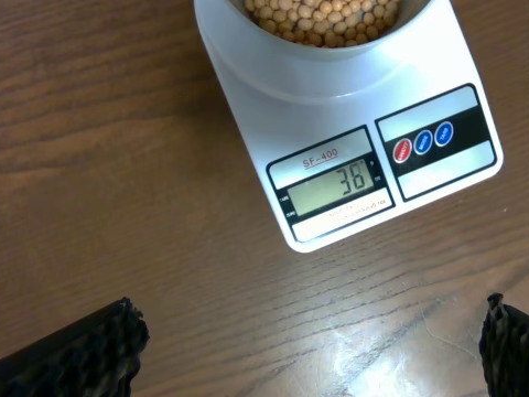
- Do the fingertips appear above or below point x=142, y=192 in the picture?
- below
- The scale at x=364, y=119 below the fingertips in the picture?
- no
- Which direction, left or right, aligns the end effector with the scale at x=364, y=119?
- right
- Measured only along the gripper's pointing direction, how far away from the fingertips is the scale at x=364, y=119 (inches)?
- 5.9 in
